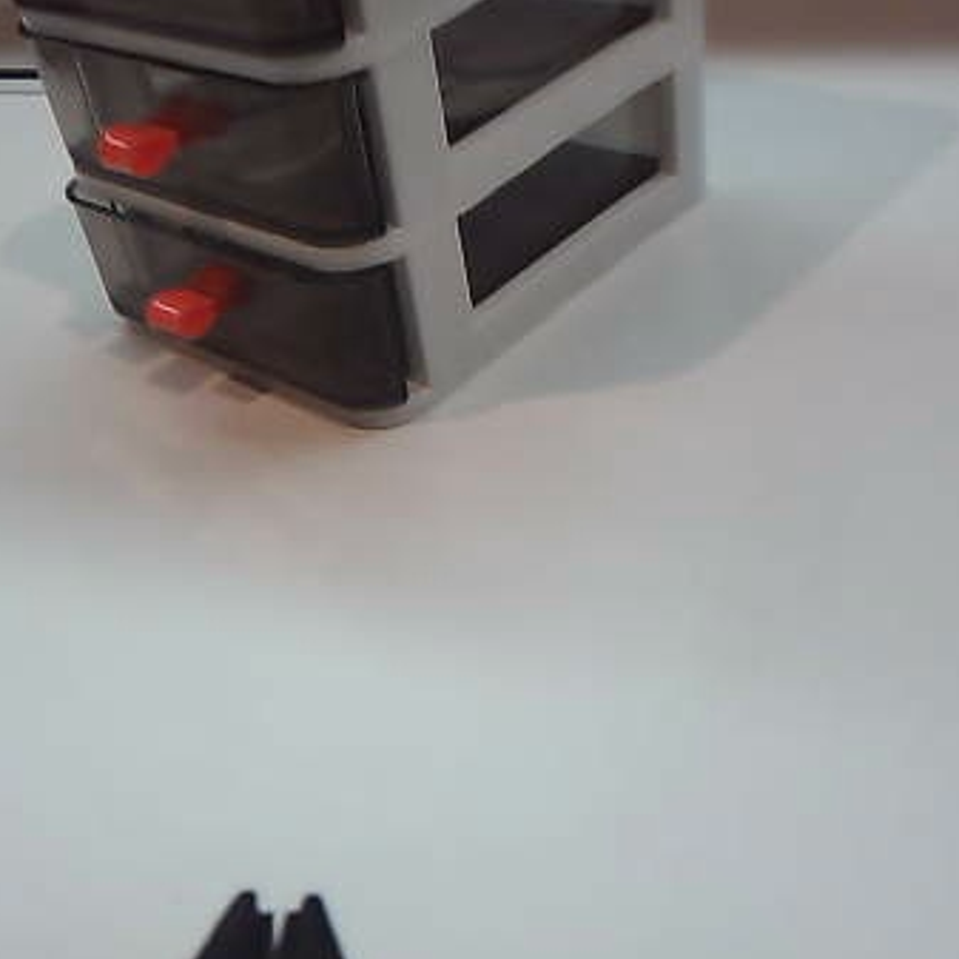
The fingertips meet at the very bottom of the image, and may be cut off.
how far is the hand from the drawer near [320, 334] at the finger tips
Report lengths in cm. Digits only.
26.4
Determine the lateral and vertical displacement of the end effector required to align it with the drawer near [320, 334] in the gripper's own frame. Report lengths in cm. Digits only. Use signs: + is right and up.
(-1.9, -7.6)
